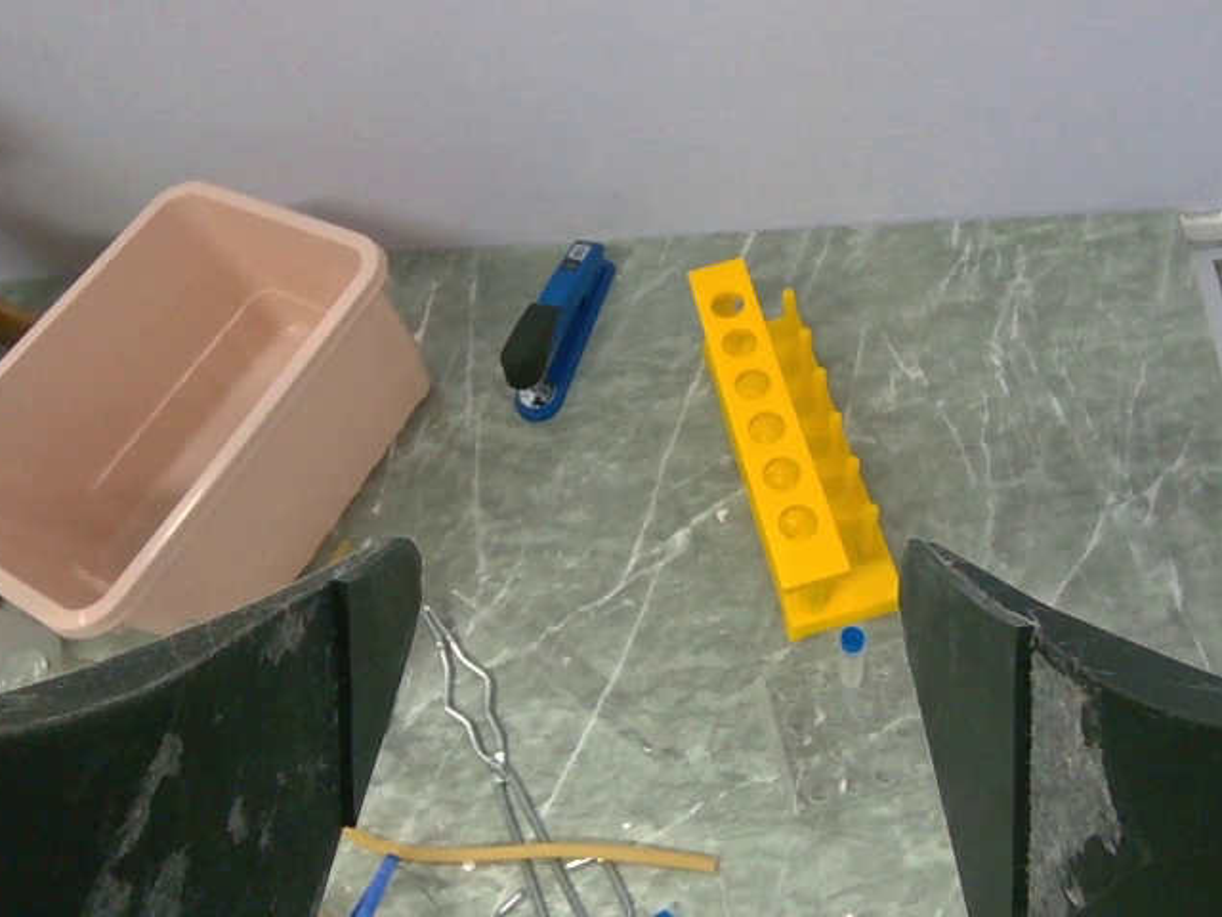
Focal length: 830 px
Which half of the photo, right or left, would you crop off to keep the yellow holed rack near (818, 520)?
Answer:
Left
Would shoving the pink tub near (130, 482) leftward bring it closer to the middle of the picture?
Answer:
No
